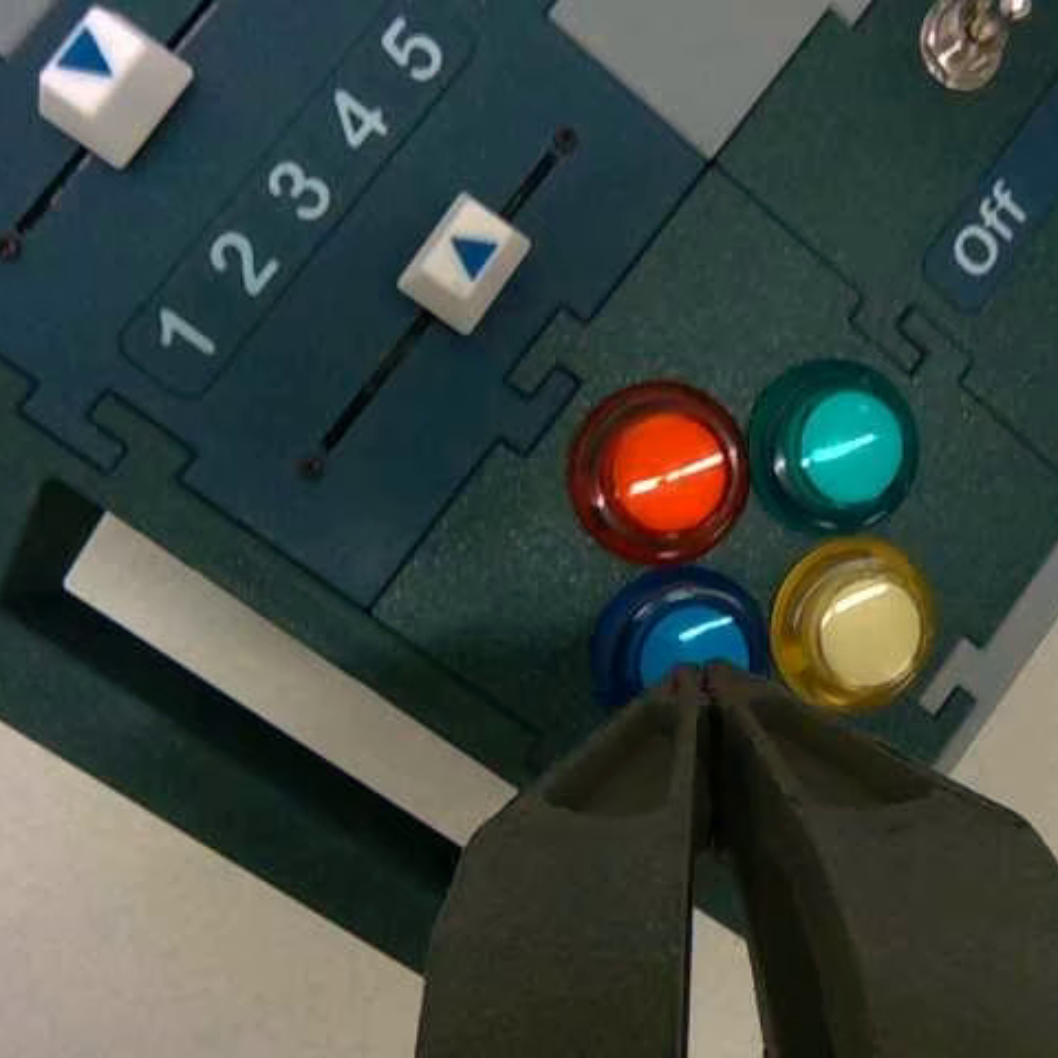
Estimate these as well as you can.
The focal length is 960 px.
Measured across, the red round button near <660, 483> comes to 3.2 centimetres.
The red round button near <660, 483> is at a depth of 17.0 centimetres.
